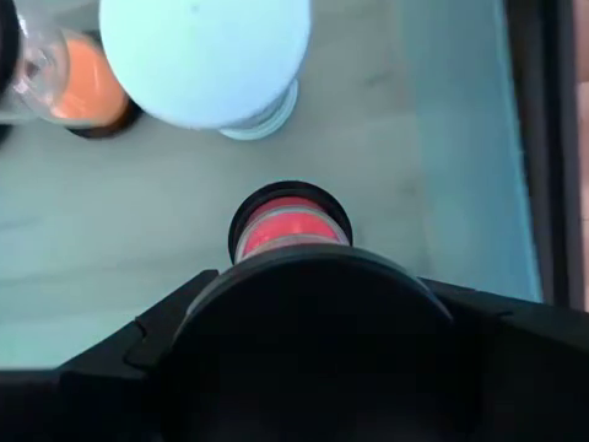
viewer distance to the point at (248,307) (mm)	54
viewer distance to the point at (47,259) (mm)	189
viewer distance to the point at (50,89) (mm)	110
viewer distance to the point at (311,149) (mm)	186
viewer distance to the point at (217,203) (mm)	188
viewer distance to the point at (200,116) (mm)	84
